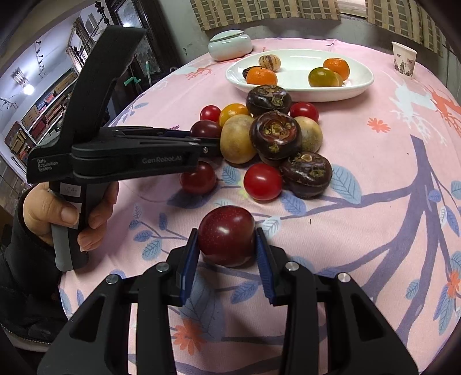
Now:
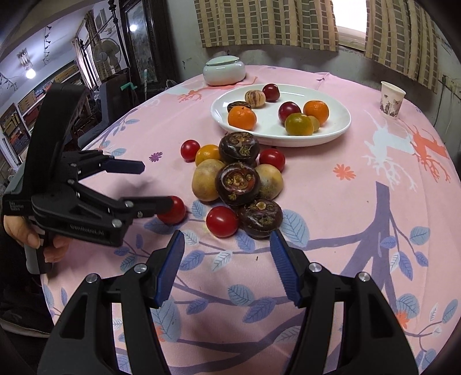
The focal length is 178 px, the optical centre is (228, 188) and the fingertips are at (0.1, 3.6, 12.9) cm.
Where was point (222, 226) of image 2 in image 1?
[265, 186]
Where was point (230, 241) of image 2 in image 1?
[275, 205]
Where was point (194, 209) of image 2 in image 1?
[225, 176]
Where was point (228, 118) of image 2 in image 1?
[247, 81]
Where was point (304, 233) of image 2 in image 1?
[356, 188]
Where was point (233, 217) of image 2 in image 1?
[277, 174]
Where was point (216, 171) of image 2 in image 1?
[249, 124]
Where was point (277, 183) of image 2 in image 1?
[318, 134]
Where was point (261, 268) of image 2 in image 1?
[317, 233]
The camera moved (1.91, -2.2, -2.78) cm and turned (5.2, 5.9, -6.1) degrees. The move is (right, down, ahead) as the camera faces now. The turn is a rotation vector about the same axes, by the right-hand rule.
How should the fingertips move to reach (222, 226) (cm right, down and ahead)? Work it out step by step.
Match in image 1: (265, 186)
Lens distortion: small
With the camera's turn undone = (265, 186) rotated by (-5.2, -5.9, 6.1) degrees = (245, 205)
Parallax in x = 245 - 222 = 23 px
Pixels from centre = 245 - 228 = 17 px
Depth = (focal length * move right - pixels from centre * move ahead) / parallax = (178 * 1.91 - 17 * (-2.78)) / 23 = (339.98 - (-47.26)) / 23 = 387.24 / 23 = 16.8 cm
Right of the camera = (x - centre x) * depth / focal length = (222 - 228) * 16.8 / 178 = -0.6 cm
Down from the camera = (y - centre y) * depth / focal length = (226 - 188) * 16.8 / 178 = 3.6 cm
Offset = (right, down, depth) - fingertips = (-0.6, 3.6, 16.8) - (0.1, 3.6, 12.9) = (-0.7, 0.0, 3.9) cm
Between the fingers? no
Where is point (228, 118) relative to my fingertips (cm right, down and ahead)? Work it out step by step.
Match in image 1: (247, 81)
Lens distortion: too large to triangulate
Depth ≈ 26.4 cm
Right of the camera ≈ 0.0 cm
Down from the camera ≈ -10.9 cm
Offset = (right, down, depth) - fingertips = (0.0, -10.9, 26.4) - (0.1, 3.6, 12.9) = (-0.1, -14.5, 13.5) cm
Between the fingers? no
